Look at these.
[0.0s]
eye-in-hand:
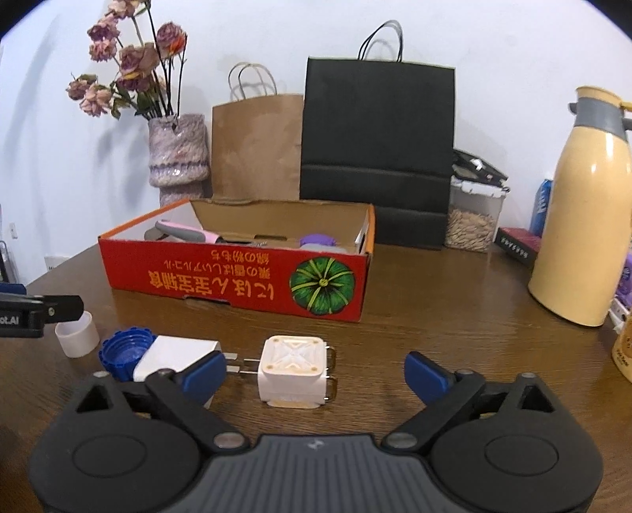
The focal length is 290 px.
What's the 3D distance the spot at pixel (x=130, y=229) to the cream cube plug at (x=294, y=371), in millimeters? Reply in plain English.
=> The direct distance between the spot at pixel (x=130, y=229) and the cream cube plug at (x=294, y=371) works out to 326 millimeters.
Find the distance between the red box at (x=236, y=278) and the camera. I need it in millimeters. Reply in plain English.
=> The depth of the red box at (x=236, y=278) is 274 millimeters.
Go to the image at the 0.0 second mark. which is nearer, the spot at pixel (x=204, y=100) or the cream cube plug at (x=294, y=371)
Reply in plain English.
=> Out of the spot at pixel (x=204, y=100) and the cream cube plug at (x=294, y=371), closest to the camera is the cream cube plug at (x=294, y=371).
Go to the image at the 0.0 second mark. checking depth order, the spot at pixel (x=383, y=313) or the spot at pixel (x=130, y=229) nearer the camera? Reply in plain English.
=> Between the spot at pixel (x=383, y=313) and the spot at pixel (x=130, y=229), the one more in the foreground is the spot at pixel (x=383, y=313).
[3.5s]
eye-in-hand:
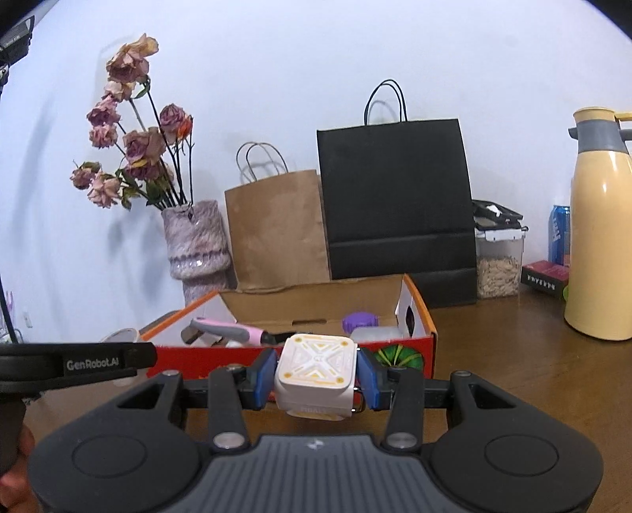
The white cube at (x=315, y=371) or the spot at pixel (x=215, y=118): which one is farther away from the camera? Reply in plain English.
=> Given the white cube at (x=315, y=371) and the spot at pixel (x=215, y=118), the farther one from the lens is the spot at pixel (x=215, y=118).
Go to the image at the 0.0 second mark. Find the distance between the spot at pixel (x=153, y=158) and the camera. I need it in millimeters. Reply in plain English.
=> The estimated depth of the spot at pixel (x=153, y=158) from the camera is 483 millimeters.
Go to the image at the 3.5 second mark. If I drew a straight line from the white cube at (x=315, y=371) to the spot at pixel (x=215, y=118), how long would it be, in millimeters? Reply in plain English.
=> The distance separating the white cube at (x=315, y=371) and the spot at pixel (x=215, y=118) is roughly 650 millimeters.
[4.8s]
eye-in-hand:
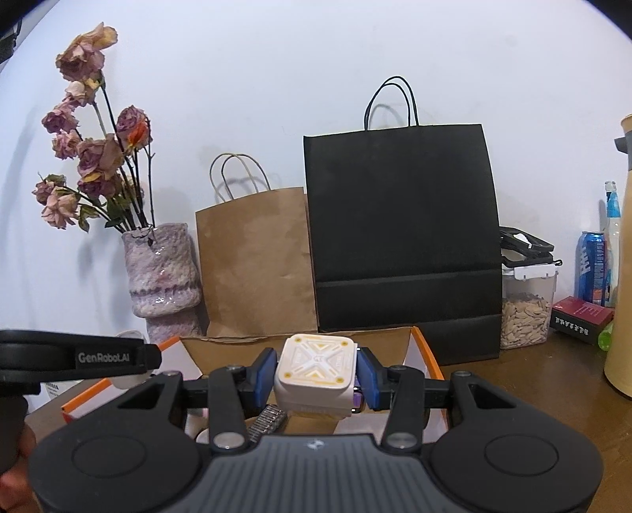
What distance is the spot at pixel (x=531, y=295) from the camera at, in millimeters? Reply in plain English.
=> The spot at pixel (x=531, y=295) appears at a camera distance of 342 millimeters.
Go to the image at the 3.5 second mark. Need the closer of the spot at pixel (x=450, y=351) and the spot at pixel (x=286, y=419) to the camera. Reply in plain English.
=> The spot at pixel (x=450, y=351) and the spot at pixel (x=286, y=419) differ in depth, and the closer of them is the spot at pixel (x=286, y=419).
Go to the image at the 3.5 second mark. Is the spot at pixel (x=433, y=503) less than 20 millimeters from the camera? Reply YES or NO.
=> NO
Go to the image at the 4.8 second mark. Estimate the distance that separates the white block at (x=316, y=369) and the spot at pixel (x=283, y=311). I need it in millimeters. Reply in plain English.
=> The white block at (x=316, y=369) and the spot at pixel (x=283, y=311) sit about 309 millimeters from each other.
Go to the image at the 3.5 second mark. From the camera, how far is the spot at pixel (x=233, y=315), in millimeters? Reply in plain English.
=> Seen from the camera, the spot at pixel (x=233, y=315) lies at a depth of 511 millimeters.
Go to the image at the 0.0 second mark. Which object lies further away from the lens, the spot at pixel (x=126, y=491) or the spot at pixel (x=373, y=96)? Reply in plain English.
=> Of the spot at pixel (x=126, y=491) and the spot at pixel (x=373, y=96), the more distant from the viewpoint is the spot at pixel (x=373, y=96).
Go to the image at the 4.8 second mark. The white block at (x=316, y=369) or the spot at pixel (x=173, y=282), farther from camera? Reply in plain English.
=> Ranking the white block at (x=316, y=369) and the spot at pixel (x=173, y=282) by depth, the farther comes out as the spot at pixel (x=173, y=282).
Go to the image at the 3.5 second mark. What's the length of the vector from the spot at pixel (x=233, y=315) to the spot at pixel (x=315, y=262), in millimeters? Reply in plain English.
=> The actual distance between the spot at pixel (x=233, y=315) and the spot at pixel (x=315, y=262) is close to 176 millimeters.
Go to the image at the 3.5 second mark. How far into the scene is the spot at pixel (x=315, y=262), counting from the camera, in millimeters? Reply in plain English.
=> Seen from the camera, the spot at pixel (x=315, y=262) lies at a depth of 534 millimeters.
